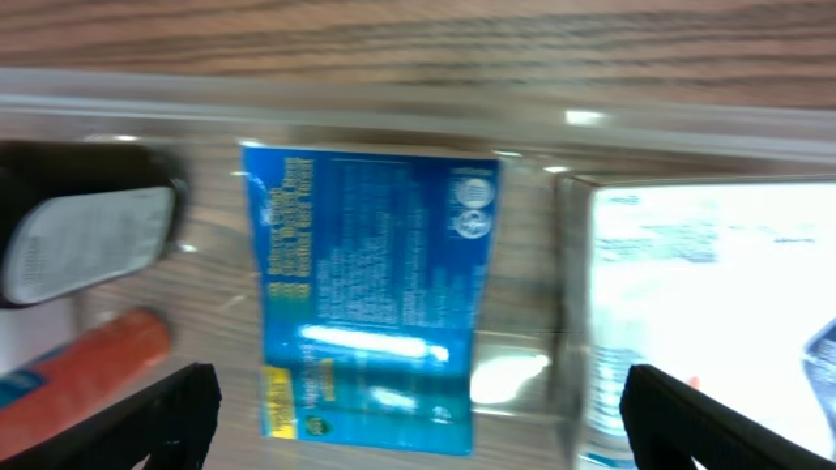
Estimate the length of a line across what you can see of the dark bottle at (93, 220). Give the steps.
True span ≈ 4.8 cm
Opposite edges: (93, 144), (93, 283)
Span in the image = 283 − 144 = 139 px
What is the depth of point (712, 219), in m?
0.117
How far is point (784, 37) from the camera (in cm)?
14.8
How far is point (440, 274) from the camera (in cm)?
14.0
